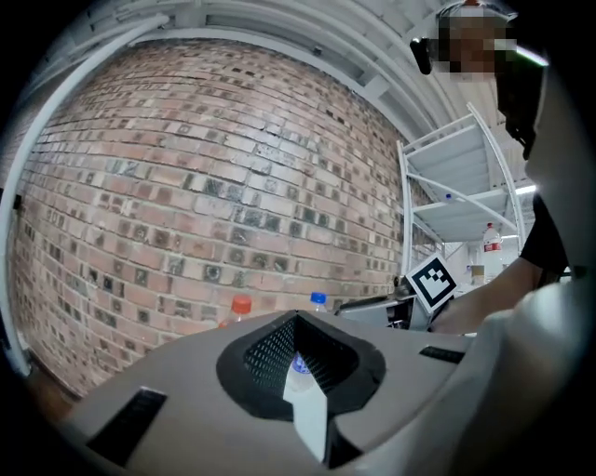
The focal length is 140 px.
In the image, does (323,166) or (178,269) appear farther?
(323,166)

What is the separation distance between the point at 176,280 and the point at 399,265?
1030 mm

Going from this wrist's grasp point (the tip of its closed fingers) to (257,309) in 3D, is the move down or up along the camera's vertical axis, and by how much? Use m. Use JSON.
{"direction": "down", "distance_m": 0.173}

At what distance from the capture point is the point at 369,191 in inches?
25.76

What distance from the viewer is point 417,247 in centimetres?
86.3

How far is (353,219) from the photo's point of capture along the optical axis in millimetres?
586

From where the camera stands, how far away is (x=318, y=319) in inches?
3.55

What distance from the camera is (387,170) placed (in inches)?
30.11

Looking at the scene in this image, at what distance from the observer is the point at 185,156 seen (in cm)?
34.2

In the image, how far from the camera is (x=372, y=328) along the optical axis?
2.61 inches

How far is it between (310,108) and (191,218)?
28.79 inches

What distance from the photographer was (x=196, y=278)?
33.6cm

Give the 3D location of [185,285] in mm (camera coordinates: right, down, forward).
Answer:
(-317, 141, 320)

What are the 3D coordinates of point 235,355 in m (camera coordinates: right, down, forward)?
(-0.026, 0.049, 0.044)

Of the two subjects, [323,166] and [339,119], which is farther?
[339,119]

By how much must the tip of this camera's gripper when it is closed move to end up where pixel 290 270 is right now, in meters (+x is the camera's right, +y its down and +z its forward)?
(-0.037, 0.058, 0.341)

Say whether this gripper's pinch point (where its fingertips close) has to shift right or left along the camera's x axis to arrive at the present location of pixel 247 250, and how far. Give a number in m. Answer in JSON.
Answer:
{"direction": "left", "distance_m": 0.162}

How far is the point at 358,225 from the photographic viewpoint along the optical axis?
59.6 cm

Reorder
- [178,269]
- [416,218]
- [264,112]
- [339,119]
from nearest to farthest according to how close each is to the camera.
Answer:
[178,269] → [264,112] → [339,119] → [416,218]

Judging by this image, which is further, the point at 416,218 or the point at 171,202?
the point at 416,218

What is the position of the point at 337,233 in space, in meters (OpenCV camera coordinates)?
(0.152, -0.009, 0.543)

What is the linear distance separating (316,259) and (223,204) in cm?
35.5

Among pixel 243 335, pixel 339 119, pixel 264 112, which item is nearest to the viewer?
pixel 243 335

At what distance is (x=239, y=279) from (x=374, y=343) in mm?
401

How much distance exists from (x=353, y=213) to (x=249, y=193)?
1.420 ft

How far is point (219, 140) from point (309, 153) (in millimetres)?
345

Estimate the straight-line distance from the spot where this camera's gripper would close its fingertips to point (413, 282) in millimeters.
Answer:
162
